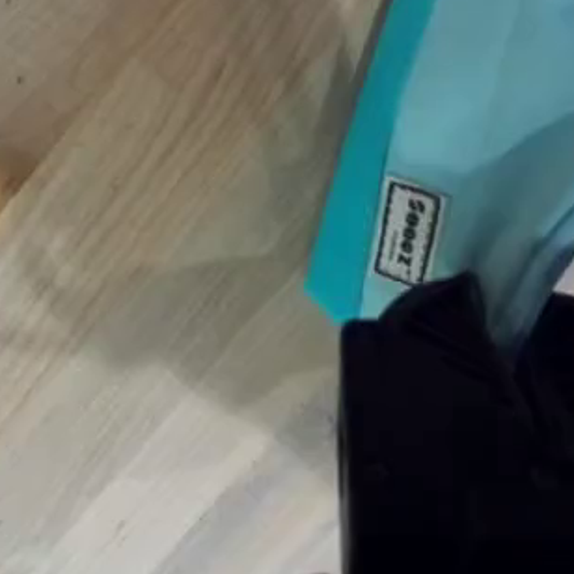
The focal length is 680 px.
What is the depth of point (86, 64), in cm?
19.7
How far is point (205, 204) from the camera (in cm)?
22.8
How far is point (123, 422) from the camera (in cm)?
25.2
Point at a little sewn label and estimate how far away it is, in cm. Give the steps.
Pixel: (410, 235)
Opposite edges: (393, 281), (417, 187)
Apparent size = sqrt((417 - 393)^2 + (281 - 187)^2) = 97 px
True size: about 3.0 cm
Distance from the camera = focal length * true size / apparent size = 680 * 3.0 / 97 = 21.0 cm
